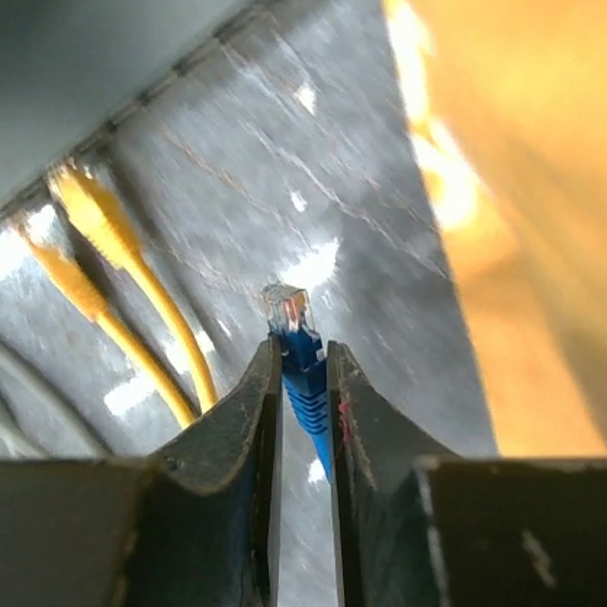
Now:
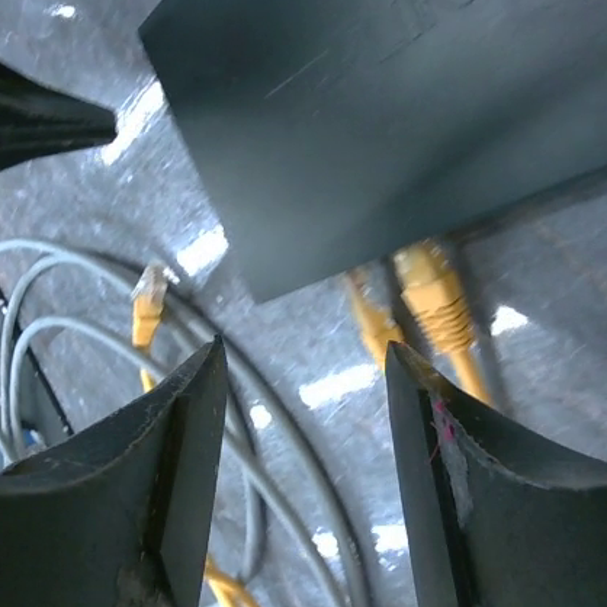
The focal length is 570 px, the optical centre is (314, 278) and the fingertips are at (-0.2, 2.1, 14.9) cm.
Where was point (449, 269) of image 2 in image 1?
[107, 189]
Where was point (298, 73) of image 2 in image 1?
out of view
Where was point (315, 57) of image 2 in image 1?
out of view
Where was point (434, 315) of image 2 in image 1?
[100, 234]
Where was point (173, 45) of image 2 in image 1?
out of view
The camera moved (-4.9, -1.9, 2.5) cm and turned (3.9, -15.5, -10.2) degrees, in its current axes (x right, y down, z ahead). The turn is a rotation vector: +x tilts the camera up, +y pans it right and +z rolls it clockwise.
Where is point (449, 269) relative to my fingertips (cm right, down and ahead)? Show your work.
Match in image 1: (107, 189)
Lens distortion: small
With the camera's turn undone = (107, 189) rotated by (-3.9, 15.5, 10.2) degrees = (284, 212)
Disparity in x = 284 - 449 = -165 px
Pixels from centre = 284 - 314 = -30 px
Depth = (focal length * move right - pixels from centre * move ahead) / disparity = (570 * (-4.9) - (-30) * 2.5) / (-165) = (-2793 - (-75)) / (-165) = -2718 / (-165) = 16.5 cm
Right of the camera = (x - centre x) * depth / focal length = (449 - 314) * 16.5 / 570 = 3.9 cm
Down from the camera = (y - centre y) * depth / focal length = (269 - 278) * 16.5 / 570 = -0.3 cm
Offset = (right, down, depth) - fingertips = (3.9, -0.3, 16.5) - (-0.2, 2.1, 14.9) = (4.1, -2.4, 1.6) cm
Between the fingers? no
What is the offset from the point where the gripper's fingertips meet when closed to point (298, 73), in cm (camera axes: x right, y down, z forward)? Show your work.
Match in image 1: out of view, so can't triangulate
Estimated depth ≈ 15.3 cm
Right of the camera = (x - centre x) * depth / focal length = (298 - 314) * 15.3 / 570 = -0.4 cm
Down from the camera = (y - centre y) * depth / focal length = (73 - 278) * 15.3 / 570 = -5.5 cm
Offset = (right, down, depth) - fingertips = (-0.4, -5.5, 15.3) - (-0.2, 2.1, 14.9) = (-0.2, -7.6, 0.4) cm
Between the fingers? no
